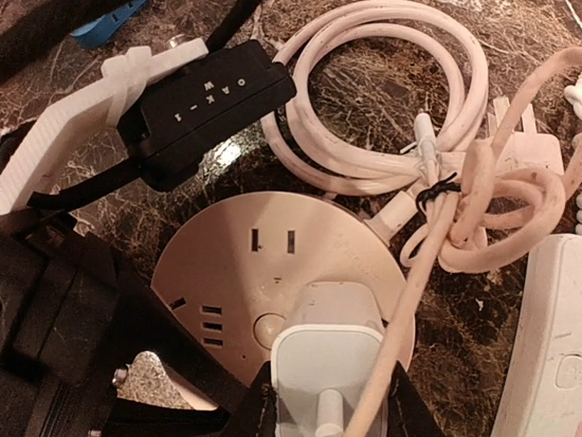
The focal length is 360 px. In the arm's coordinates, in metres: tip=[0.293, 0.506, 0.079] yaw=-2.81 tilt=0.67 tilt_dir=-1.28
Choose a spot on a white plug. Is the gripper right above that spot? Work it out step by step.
White plug: at (328, 356)
Going straight down, the gripper lands at: (330, 376)
Error right in the picture ≈ -0.001 m
Error up in the picture ≈ 0.011 m
Picture right, in the arm's axes = (cos(yaw), sin(yaw)) = (cos(-2.81), sin(-2.81)) = (-0.946, -0.326)
Picture up, in the arm's axes = (-sin(yaw), cos(yaw)) = (0.326, -0.946)
Move = error right * picture right + error up * picture up = -0.001 * (-0.946, -0.326) + 0.011 * (0.326, -0.946) = (0.005, -0.010) m
Goal = tip + move = (0.293, 0.506) + (0.005, -0.010) = (0.298, 0.496) m
Distance to move = sqrt(0.005^2 + (-0.010)^2) = 0.011 m
Lined up (within 0.02 m)? 0.011 < 0.02, so yes
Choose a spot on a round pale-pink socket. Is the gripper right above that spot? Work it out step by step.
Round pale-pink socket: at (239, 266)
Going straight down, the gripper lands at: (330, 376)
Error right in the picture ≈ -0.031 m
Error up in the picture ≈ 0.032 m
Picture right, in the arm's axes = (cos(yaw), sin(yaw)) = (cos(-2.81), sin(-2.81)) = (-0.946, -0.326)
Picture up, in the arm's axes = (-sin(yaw), cos(yaw)) = (0.326, -0.946)
Move = error right * picture right + error up * picture up = -0.031 * (-0.946, -0.326) + 0.032 * (0.326, -0.946) = (0.040, -0.020) m
Goal = tip + move = (0.293, 0.506) + (0.040, -0.020) = (0.333, 0.486) m
Distance to move = sqrt(0.040^2 + (-0.020)^2) = 0.045 m
Lined up (within 0.02 m)? 0.045 >= 0.02, so no
